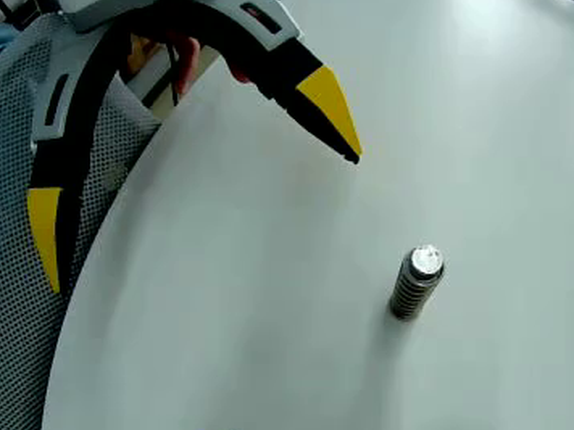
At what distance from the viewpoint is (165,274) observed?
0.643ft

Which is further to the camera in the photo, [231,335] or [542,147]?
[542,147]

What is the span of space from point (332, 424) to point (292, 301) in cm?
6.5

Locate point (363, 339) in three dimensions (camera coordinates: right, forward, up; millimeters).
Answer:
(37, 156, -61)

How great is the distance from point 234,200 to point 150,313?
3.32 inches

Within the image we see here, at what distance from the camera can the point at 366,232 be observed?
0.18 m

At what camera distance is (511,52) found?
26.6cm

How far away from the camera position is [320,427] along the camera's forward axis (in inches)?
5.44

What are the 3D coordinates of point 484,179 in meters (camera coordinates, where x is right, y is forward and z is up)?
(0.123, 0.192, 0.027)

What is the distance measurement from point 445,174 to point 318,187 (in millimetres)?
80

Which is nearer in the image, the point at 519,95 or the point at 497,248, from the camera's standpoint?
the point at 497,248

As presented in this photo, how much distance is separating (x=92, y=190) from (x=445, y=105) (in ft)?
0.93

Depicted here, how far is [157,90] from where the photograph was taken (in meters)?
1.54

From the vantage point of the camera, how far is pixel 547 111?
8.57 inches

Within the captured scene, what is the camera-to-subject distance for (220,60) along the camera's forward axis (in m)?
0.30

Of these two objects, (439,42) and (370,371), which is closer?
(370,371)

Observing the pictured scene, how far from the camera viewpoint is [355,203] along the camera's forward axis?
19.6cm

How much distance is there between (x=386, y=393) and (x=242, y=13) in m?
0.20

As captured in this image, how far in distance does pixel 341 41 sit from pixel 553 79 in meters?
0.21

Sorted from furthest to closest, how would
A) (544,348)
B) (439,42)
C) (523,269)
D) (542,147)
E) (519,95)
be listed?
1. (439,42)
2. (519,95)
3. (542,147)
4. (523,269)
5. (544,348)

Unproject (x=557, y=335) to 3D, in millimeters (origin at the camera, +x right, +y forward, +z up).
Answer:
(144, 134, -61)

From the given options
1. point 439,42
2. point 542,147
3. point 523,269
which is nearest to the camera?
point 523,269

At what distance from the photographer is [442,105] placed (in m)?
0.23
